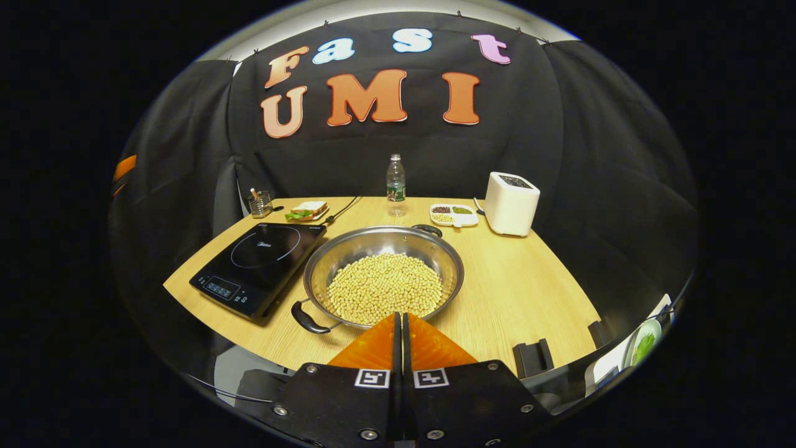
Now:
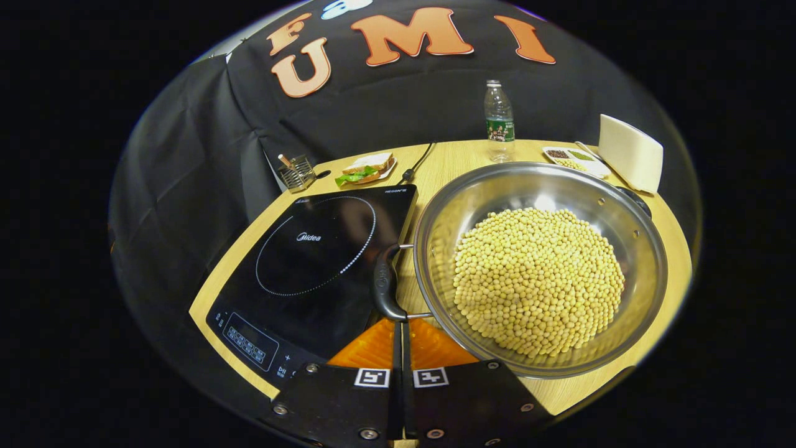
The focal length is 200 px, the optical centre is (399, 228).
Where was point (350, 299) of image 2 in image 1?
[278, 269]
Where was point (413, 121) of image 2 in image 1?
[349, 176]
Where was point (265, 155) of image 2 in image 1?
[237, 180]
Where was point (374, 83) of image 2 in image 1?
[329, 140]
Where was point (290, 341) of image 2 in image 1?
[246, 285]
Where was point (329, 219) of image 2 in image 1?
[276, 236]
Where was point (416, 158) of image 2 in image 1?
[341, 207]
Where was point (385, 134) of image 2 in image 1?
[329, 183]
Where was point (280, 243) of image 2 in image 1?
[247, 245]
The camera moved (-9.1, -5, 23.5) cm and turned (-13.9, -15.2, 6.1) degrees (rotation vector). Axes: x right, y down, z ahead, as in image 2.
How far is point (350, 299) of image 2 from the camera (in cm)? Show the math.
In image 1: (278, 269)
Lens distortion: too large to triangulate
Depth by eye ≈ 16.7 cm
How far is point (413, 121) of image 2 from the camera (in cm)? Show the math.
In image 1: (349, 176)
Lens distortion: too large to triangulate
Depth by eye ≈ 60.1 cm
